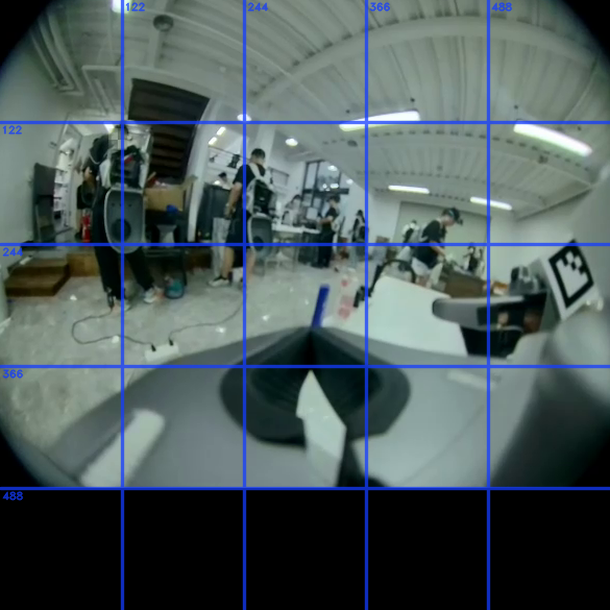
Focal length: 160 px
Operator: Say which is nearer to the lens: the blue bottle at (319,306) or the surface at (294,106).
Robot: the blue bottle at (319,306)
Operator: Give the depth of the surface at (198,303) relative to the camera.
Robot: 1.28 metres
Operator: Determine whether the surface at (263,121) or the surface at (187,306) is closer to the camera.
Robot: the surface at (187,306)
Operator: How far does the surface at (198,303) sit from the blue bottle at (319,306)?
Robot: 1.40 metres
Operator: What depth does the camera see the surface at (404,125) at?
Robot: 1.91 metres
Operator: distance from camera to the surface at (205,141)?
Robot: 1.87 metres
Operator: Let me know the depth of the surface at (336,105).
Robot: 1.90 metres
